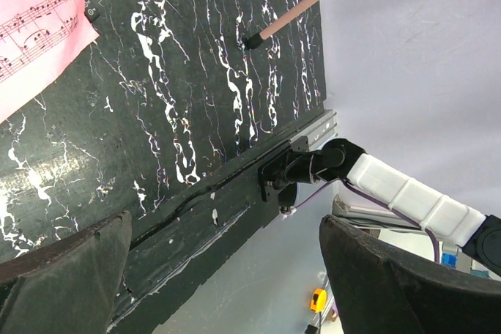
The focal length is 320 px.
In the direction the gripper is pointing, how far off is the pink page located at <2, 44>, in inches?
About 5.4in along the axis.
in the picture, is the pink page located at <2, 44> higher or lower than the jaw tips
In the picture, the pink page located at <2, 44> appears higher than the jaw tips.
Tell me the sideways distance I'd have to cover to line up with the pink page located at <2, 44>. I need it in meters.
Estimate: 0.160m left.
